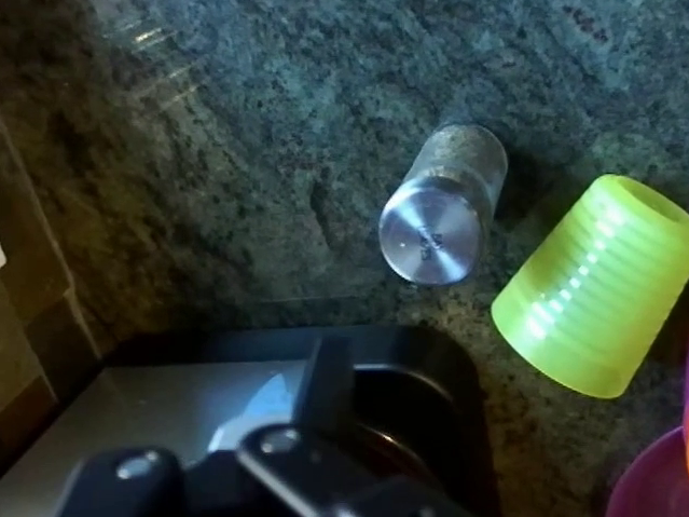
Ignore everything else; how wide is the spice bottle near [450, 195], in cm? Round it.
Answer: Around 4 cm across.
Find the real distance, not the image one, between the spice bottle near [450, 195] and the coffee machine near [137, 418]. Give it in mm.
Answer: ~218 mm
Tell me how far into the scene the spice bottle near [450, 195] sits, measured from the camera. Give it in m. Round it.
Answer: 0.32 m or so.
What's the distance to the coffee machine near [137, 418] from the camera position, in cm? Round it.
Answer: Its depth is about 42 cm.
